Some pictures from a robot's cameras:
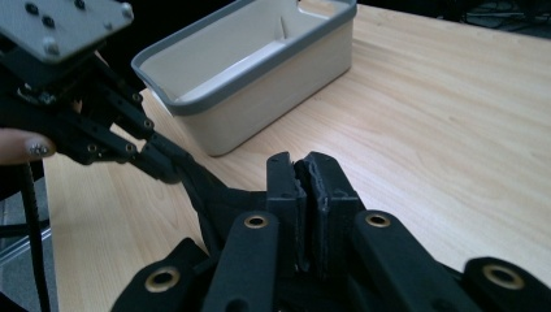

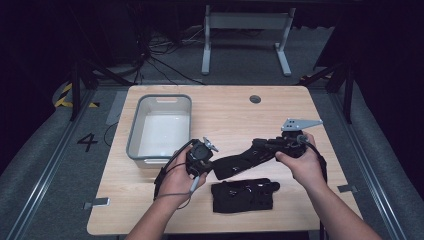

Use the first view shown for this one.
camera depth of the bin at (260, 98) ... 12.7 inches.
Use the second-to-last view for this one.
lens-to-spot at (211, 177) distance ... 8.4 inches.
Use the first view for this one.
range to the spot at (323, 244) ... 3.1 inches.
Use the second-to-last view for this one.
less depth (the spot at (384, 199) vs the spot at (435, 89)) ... The spot at (384, 199).
